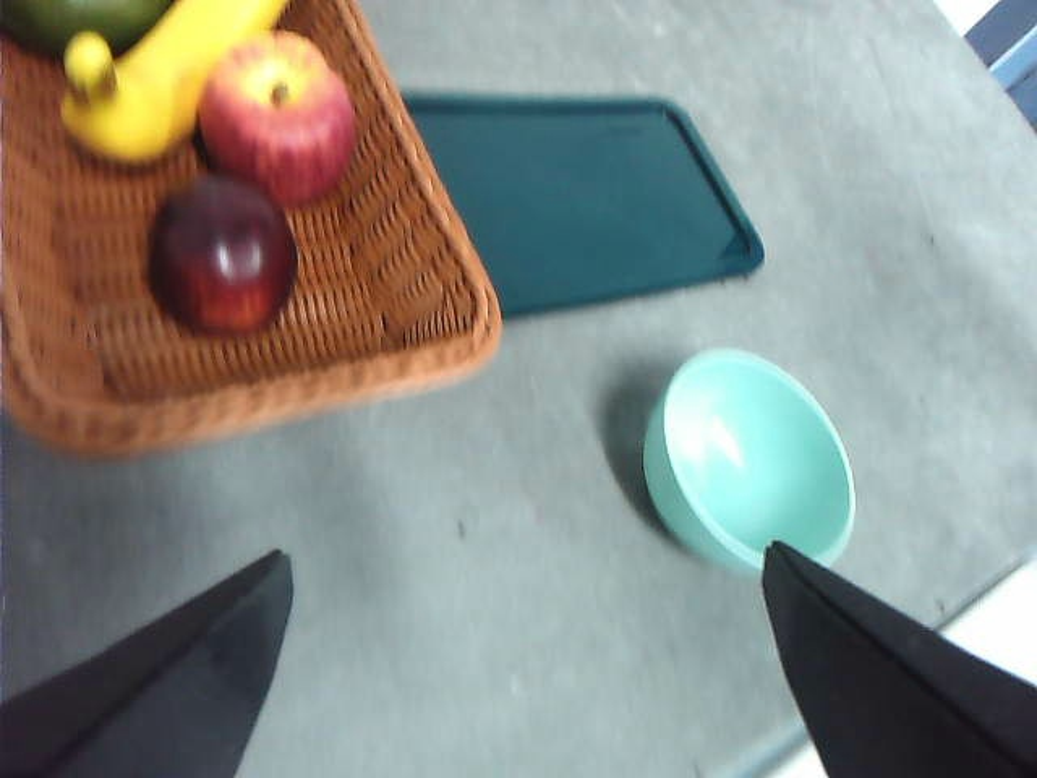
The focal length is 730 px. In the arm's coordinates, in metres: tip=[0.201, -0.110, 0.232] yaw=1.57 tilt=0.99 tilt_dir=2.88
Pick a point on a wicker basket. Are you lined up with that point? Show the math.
Wicker basket: at (394, 312)
Where the gripper would land, going straight down: (331, 746)
Gap right in the image ≈ -0.002 m
Gap up in the image ≈ 0.196 m
Image right, in the arm's axes = (cos(yaw), sin(yaw)) = (cos(1.57), sin(1.57)) = (0.001, 1.000)
Image up, in the arm's axes = (-sin(yaw), cos(yaw)) = (-1.000, 0.001)
Move = gap right × image right + gap up × image up = -0.002 × (0.001, 1.000) + 0.196 × (-1.000, 0.001) = (-0.196, -0.002) m
Target = tip + move = (0.201, -0.110) + (-0.196, -0.002) = (0.005, -0.112) m
Distance to move = √((-0.196)² + (-0.002)²) = 0.196 m
Lined up (within 0.02 m)? 0.196 ≥ 0.02, so no
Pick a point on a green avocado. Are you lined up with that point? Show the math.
Green avocado: at (41, 25)
Where the gripper would land, going straight down: (331, 746)
Gap right in the image ≈ -0.183 m
Gap up in the image ≈ 0.279 m
Image right, in the arm's axes = (cos(yaw), sin(yaw)) = (cos(1.57), sin(1.57)) = (0.001, 1.000)
Image up, in the arm's axes = (-sin(yaw), cos(yaw)) = (-1.000, 0.001)
Move = gap right × image right + gap up × image up = -0.183 × (0.001, 1.000) + 0.279 × (-1.000, 0.001) = (-0.279, -0.183) m
Target = tip + move = (0.201, -0.110) + (-0.279, -0.183) = (-0.078, -0.293) m
Distance to move = √((-0.279)² + (-0.183)²) = 0.334 m
Lined up (within 0.02 m)? 0.334 ≥ 0.02, so no
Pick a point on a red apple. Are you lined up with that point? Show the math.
Red apple: at (276, 109)
Where the gripper would land, going straight down: (331, 746)
Gap right in the image ≈ -0.074 m
Gap up in the image ≈ 0.241 m
Image right, in the arm's axes = (cos(yaw), sin(yaw)) = (cos(1.57), sin(1.57)) = (0.001, 1.000)
Image up, in the arm's axes = (-sin(yaw), cos(yaw)) = (-1.000, 0.001)
Move = gap right × image right + gap up × image up = -0.074 × (0.001, 1.000) + 0.241 × (-1.000, 0.001) = (-0.241, -0.074) m
Target = tip + move = (0.201, -0.110) + (-0.241, -0.074) = (-0.040, -0.184) m
Distance to move = √((-0.241)² + (-0.074)²) = 0.252 m
Lined up (within 0.02 m)? 0.252 ≥ 0.02, so no
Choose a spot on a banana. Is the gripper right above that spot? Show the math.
Banana: at (127, 106)
Where the gripper would land, going straight down: (331, 746)
Gap right in the image ≈ -0.128 m
Gap up in the image ≈ 0.218 m
Image right, in the arm's axes = (cos(yaw), sin(yaw)) = (cos(1.57), sin(1.57)) = (0.001, 1.000)
Image up, in the arm's axes = (-sin(yaw), cos(yaw)) = (-1.000, 0.001)
Move = gap right × image right + gap up × image up = -0.128 × (0.001, 1.000) + 0.218 × (-1.000, 0.001) = (-0.218, -0.128) m
Target = tip + move = (0.201, -0.110) + (-0.218, -0.128) = (-0.017, -0.238) m
Distance to move = √((-0.218)² + (-0.128)²) = 0.253 m
Lined up (within 0.02 m)? 0.253 ≥ 0.02, so no
